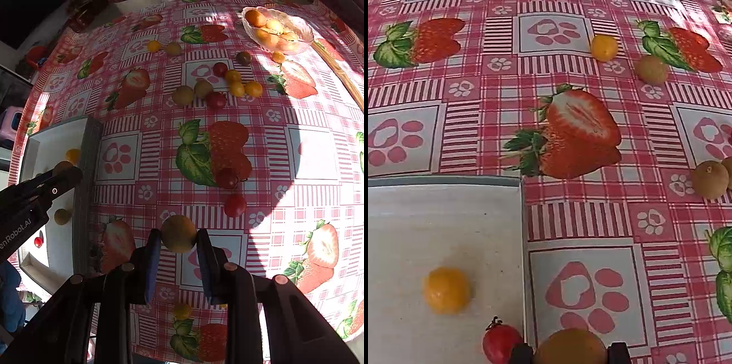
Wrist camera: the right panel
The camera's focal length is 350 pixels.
[request] Quick one: depth of the red tomato at [499, 343]?
A: 15.7 cm
B: 23.7 cm
[reply] A: 15.7 cm
[request] depth of the spot at [687, 190]
A: 109.4 cm
B: 23.5 cm
C: 10.9 cm
D: 50.7 cm
[reply] B: 23.5 cm
[request] Depth ordering question: the spot at [435, 272] in front of the spot at [555, 218] relative to the camera?
A: Yes
B: No
[reply] A: Yes
[request] Where along the depth axis is the orange fruit at [447, 290], counting from the camera?
A: 34.9 cm
B: 16.6 cm
[reply] B: 16.6 cm
[request] Identify whichever of the spot at [621, 331] and the spot at [527, 154] lies farther from the camera.
A: the spot at [621, 331]
B: the spot at [527, 154]
[reply] B: the spot at [527, 154]
[request] In terms of depth, which comes first from the camera: the spot at [543, 130] or the spot at [610, 12]?
A: the spot at [543, 130]
B: the spot at [610, 12]
[reply] A: the spot at [543, 130]
